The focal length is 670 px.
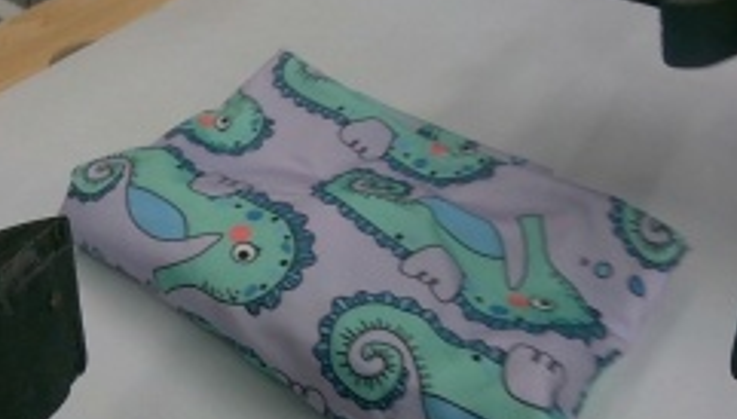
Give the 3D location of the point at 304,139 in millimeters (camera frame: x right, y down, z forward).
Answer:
(-29, -31, 298)

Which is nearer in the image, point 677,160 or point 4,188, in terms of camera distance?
point 4,188

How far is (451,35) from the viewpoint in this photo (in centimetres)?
42.0

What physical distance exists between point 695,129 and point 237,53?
10.30 inches

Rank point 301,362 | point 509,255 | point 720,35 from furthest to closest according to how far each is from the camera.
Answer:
point 509,255
point 301,362
point 720,35

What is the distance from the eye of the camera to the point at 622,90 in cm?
39.0

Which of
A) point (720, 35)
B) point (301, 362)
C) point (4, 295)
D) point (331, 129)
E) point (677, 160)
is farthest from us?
point (677, 160)

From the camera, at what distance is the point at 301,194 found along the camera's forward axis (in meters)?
0.256

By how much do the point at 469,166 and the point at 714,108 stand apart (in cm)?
18.5

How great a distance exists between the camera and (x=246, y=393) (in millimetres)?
237

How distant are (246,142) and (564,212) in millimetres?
140

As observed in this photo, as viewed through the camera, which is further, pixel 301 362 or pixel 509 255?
pixel 509 255

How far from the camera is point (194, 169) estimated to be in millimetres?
269

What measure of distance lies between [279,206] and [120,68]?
186 millimetres

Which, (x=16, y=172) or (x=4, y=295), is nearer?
(x=4, y=295)

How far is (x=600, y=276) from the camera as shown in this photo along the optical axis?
249mm

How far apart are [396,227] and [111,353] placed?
11.6 centimetres

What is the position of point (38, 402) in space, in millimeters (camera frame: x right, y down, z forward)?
(-39, 23, 76)

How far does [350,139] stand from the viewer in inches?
11.71

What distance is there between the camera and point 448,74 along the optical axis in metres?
0.389

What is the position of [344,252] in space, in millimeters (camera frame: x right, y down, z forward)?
(-9, 15, 231)

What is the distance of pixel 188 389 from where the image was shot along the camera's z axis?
0.774ft

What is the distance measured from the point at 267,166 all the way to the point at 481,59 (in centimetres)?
17.7
